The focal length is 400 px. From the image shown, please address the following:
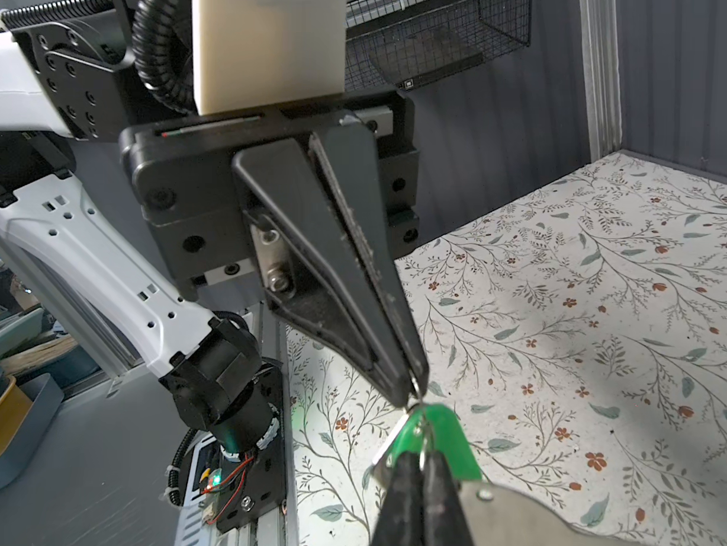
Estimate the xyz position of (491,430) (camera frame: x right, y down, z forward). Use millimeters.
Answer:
(132, 148, 397)

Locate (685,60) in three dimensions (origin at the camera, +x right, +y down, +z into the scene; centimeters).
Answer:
(52.2, -32.3, 55.3)

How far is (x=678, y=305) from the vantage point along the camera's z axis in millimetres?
408

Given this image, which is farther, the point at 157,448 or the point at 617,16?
the point at 617,16

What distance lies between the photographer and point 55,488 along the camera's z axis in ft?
1.962

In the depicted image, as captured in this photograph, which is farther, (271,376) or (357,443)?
(271,376)

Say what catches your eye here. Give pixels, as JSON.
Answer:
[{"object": "green key tag", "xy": [450, 441]}, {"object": "keyring", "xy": [540, 521]}]

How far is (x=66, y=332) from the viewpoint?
2.654 ft

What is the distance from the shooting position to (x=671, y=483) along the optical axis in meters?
0.294

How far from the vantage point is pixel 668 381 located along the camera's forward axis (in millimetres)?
353

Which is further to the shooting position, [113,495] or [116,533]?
[113,495]

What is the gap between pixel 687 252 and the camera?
0.458 m

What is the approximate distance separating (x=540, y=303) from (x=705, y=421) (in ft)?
0.701

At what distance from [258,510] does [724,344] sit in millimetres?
493

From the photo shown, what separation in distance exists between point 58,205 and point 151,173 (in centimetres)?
35.8

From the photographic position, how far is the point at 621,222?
1.823 ft

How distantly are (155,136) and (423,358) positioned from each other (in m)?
0.103

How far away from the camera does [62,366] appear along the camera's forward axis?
79.5 cm
